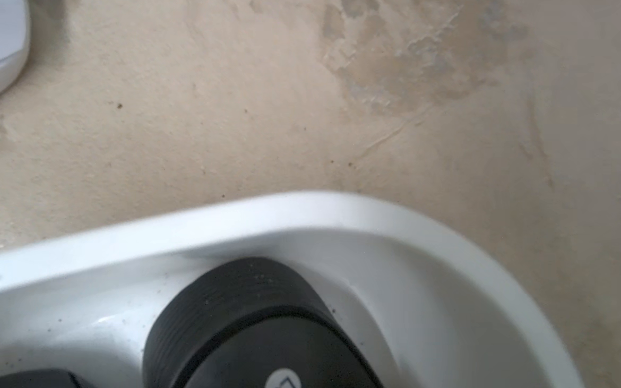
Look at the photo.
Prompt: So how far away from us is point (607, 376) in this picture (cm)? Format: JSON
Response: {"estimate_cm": 14.6}

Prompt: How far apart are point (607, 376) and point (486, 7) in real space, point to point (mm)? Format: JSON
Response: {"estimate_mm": 140}

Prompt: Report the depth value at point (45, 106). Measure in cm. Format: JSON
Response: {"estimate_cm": 11.6}

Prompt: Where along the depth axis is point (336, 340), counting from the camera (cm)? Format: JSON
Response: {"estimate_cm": 9.4}

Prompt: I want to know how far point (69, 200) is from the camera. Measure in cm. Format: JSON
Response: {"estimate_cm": 11.4}

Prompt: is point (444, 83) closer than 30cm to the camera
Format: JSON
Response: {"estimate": true}

